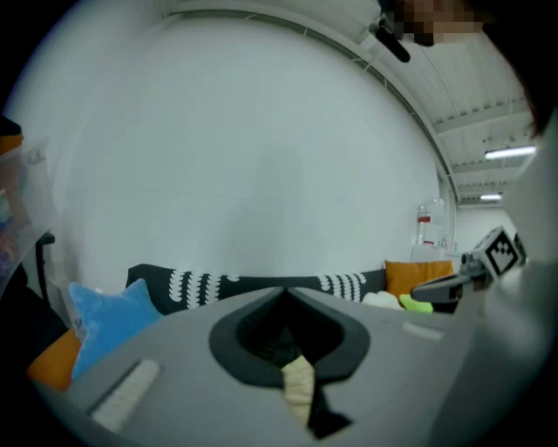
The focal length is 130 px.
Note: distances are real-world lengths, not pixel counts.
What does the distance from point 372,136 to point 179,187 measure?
121.8cm

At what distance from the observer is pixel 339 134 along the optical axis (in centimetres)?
64.6

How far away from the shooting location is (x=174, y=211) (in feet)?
1.35

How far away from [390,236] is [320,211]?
2.091 feet

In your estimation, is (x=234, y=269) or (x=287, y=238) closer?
(x=234, y=269)

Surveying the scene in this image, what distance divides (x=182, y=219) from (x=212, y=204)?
127mm

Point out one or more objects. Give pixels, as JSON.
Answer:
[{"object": "shorts", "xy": [297, 388]}]

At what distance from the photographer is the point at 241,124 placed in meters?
0.48

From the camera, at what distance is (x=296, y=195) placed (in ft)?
1.83

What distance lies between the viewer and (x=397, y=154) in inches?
33.69

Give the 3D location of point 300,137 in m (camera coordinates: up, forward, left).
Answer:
(0.411, 0.568, -0.091)

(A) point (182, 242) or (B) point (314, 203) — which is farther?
(B) point (314, 203)

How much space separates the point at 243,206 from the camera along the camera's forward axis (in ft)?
1.62

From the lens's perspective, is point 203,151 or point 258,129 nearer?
point 203,151

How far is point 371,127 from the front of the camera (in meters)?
0.76

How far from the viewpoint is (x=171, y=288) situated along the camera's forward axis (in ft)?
1.13

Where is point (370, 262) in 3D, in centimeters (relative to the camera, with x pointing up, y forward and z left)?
(-25.0, 70.7, -55.6)

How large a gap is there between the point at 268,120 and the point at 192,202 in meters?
0.50
